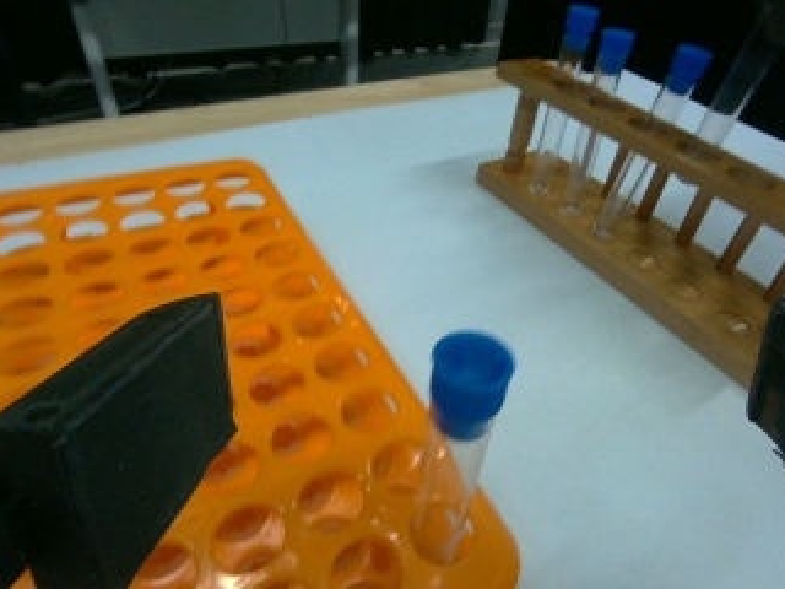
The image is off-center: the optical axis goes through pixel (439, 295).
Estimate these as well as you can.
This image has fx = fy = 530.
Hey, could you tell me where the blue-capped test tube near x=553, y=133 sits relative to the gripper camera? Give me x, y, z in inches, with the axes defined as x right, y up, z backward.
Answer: (2.8, 4.0, -13.1)
